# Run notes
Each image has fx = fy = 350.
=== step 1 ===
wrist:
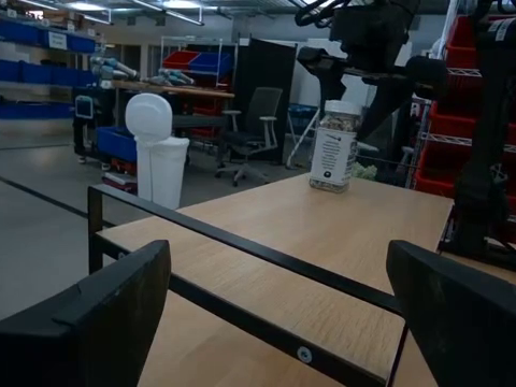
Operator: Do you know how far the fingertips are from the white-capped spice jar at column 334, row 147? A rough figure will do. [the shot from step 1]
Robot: approx. 33 cm
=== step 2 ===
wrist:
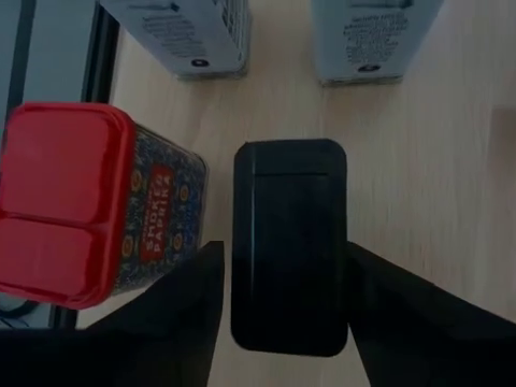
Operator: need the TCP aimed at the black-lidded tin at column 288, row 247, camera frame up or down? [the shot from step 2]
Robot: up
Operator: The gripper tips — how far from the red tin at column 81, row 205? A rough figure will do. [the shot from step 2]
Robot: approx. 7 cm
